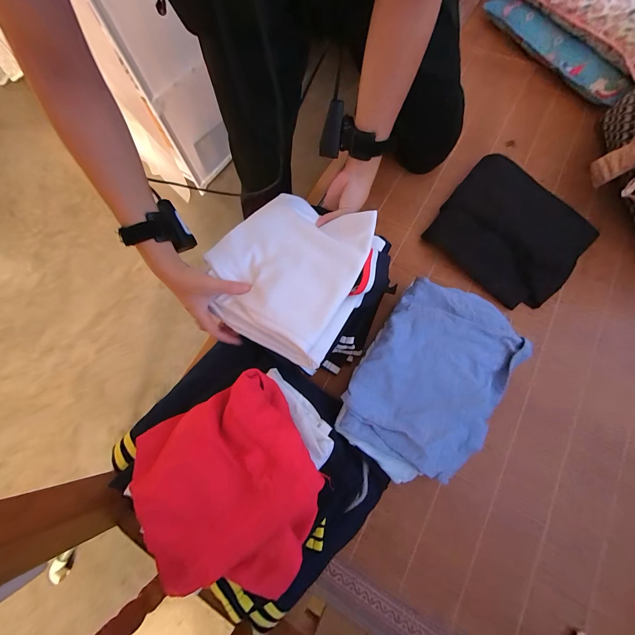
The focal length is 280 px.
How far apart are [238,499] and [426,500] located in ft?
0.922

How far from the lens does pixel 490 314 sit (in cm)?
41.5

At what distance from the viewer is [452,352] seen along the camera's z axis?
391mm

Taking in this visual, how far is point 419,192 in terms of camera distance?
0.577m

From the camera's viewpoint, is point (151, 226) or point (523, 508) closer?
point (151, 226)

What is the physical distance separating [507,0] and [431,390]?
996 millimetres

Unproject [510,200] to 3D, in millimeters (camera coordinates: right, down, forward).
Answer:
(347, -209, 506)

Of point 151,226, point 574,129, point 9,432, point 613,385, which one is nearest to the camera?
point 151,226

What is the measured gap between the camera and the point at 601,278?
0.503 meters

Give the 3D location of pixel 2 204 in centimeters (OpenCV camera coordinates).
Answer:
(-122.9, -43.9, 109.9)

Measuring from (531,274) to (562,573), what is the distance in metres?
0.433

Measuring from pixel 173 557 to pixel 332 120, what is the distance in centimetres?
54.8

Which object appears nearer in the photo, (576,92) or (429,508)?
(429,508)

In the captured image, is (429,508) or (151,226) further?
(429,508)

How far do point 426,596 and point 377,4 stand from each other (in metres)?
0.705

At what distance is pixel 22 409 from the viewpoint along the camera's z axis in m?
0.852

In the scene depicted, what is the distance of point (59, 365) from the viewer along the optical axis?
0.886 m

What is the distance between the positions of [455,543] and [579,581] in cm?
15.8

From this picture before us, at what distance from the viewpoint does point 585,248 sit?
20.53 inches

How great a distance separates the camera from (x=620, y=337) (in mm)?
472

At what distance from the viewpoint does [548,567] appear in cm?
38.0

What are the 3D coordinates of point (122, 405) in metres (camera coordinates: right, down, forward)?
(-0.577, 0.262, 0.838)

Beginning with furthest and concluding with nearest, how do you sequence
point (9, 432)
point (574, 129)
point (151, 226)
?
1. point (9, 432)
2. point (574, 129)
3. point (151, 226)
